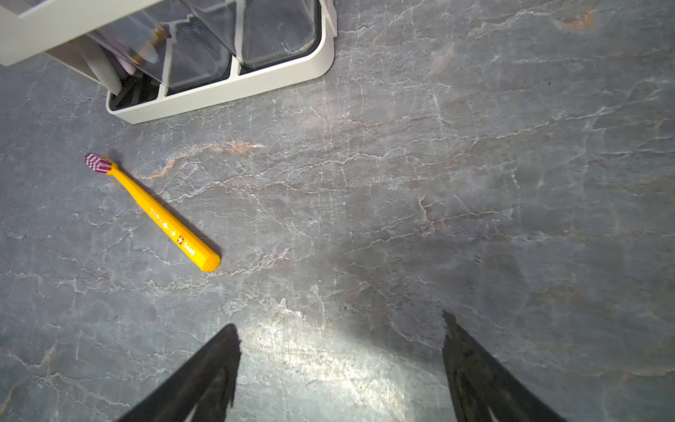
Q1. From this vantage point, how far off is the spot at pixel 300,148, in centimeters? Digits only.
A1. 18.1

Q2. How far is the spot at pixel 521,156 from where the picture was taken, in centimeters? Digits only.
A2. 13.8

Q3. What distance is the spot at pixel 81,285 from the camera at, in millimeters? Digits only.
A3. 225

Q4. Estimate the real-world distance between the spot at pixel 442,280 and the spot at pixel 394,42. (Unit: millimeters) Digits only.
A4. 158

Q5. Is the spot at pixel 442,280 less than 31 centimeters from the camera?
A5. Yes.

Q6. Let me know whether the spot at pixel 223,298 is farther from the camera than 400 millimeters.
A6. No.

